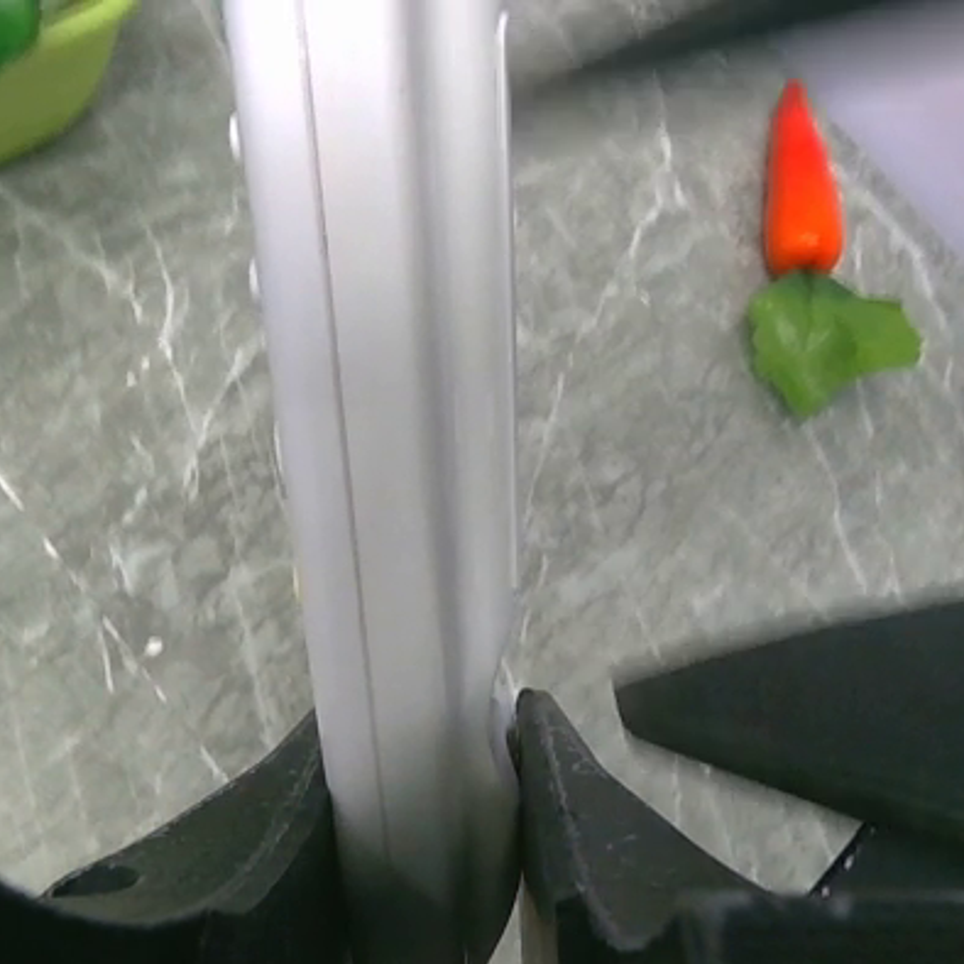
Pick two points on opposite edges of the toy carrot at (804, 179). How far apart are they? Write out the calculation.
Actual span ~ 3.7 cm
Opposite edges: (769, 179), (833, 179)
Span in the image = 833 - 769 = 64 px
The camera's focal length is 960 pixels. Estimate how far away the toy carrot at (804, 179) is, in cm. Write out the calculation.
Depth = focal length * actual span / span in the image = 960 * 3.7 / 64 = 55.5 cm
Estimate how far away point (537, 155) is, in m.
0.548
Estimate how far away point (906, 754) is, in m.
0.109
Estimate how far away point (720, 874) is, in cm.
8.1
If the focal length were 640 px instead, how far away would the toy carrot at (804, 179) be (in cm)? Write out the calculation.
Depth = focal length * actual span / span in the image = 640 * 3.7 / 64 = 37.0 cm
